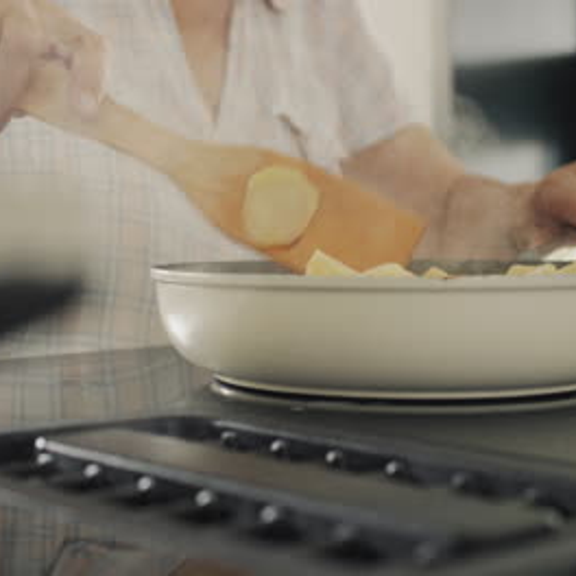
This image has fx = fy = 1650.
Comparing the white frying pan and the sliced potato @ x=278, y=206, the more distant object is the sliced potato.
From the viewpoint of this photo, the wooden spatula is 100.3 centimeters away.
By my estimate, pixel x=20, y=36 is 88.0 centimeters from the camera.
Pixel x=90, y=175 lies at roughly 137.7 centimeters from the camera.
